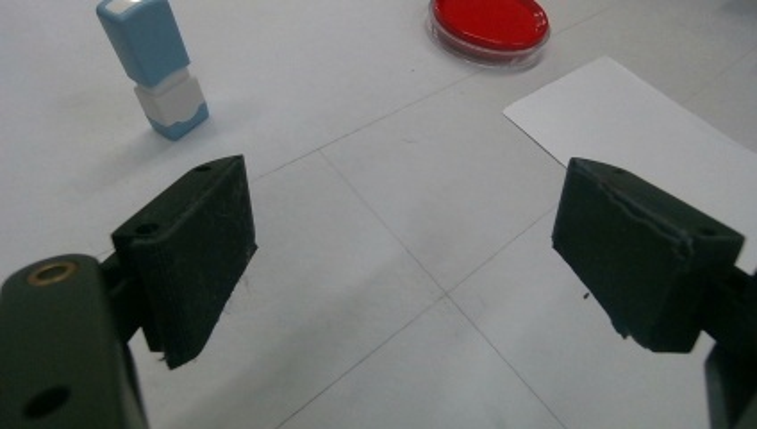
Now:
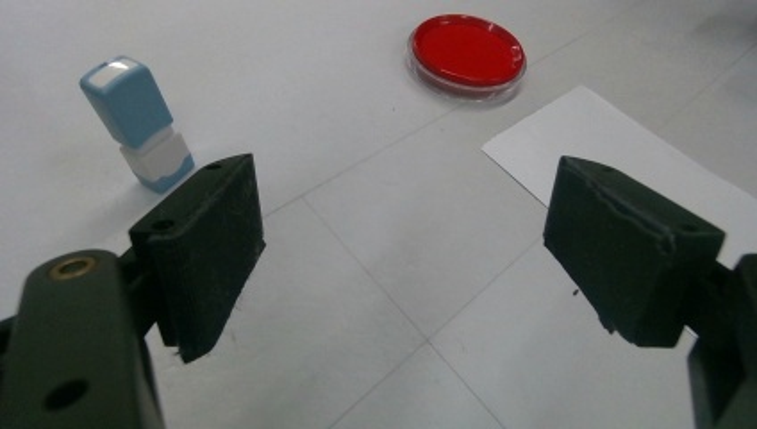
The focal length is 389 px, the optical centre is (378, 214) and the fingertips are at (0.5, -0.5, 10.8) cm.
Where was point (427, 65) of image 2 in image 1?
[448, 27]
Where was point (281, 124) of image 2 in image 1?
[298, 79]
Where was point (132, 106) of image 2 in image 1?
[149, 39]
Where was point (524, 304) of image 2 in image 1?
[546, 264]
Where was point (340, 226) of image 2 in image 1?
[357, 179]
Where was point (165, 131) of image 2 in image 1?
[181, 73]
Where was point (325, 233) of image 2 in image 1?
[342, 186]
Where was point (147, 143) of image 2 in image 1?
[162, 84]
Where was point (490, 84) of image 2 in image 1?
[512, 49]
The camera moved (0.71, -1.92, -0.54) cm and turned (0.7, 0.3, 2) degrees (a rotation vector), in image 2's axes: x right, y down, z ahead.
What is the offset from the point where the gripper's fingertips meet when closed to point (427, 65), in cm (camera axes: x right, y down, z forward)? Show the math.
In image 1: (448, 27)
Lens distortion: small
With the camera's turn undone = (448, 27) rotated by (-0.7, -0.3, -2) degrees = (439, 31)
Disparity in y = 31 − 65 = -34 px
Pixels from centre = 31 − 214 = -183 px
Depth = (focal length × move down − pixels from centre × move ahead) ÷ disparity = (389 × (-1.92) − (-183) × (-0.54)) ÷ (-34) = (-746.88 − 98.82) ÷ (-34) = -845.7 ÷ (-34) = 24.9 cm
Right of the camera = (x − centre x) × depth ÷ focal length = (427 − 378) × 24.9 ÷ 389 = 3.1 cm
Down from the camera = (y − centre y) × depth ÷ focal length = (65 − 214) × 24.9 ÷ 389 = -9.5 cm
Offset = (right, down, depth) − fingertips = (3.1, -9.5, 24.9) − (0.5, -0.5, 10.8) = (2.6, -9.0, 14.1) cm
Between the fingers? no
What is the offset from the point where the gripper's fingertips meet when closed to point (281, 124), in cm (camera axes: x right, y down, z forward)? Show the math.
In image 1: (298, 79)
Lens distortion: small
With the camera's turn undone = (298, 79) rotated by (-0.7, -0.3, -2) degrees = (292, 87)
Disparity in y = 87 − 124 = -37 px
Pixels from centre = 87 − 214 = -127 px
Depth = (focal length × move down − pixels from centre × move ahead) ÷ disparity = (389 × (-1.92) − (-127) × (-0.54)) ÷ (-37) = (-746.88 − 68.58) ÷ (-37) = -815.46 ÷ (-37) = 22.0 cm
Right of the camera = (x − centre x) × depth ÷ focal length = (281 − 378) × 22.0 ÷ 389 = -5.5 cm
Down from the camera = (y − centre y) × depth ÷ focal length = (124 − 214) × 22.0 ÷ 389 = -5.1 cm
Offset = (right, down, depth) − fingertips = (-5.5, -5.1, 22.0) − (0.5, -0.5, 10.8) = (-6.0, -4.6, 11.2) cm
Between the fingers? no
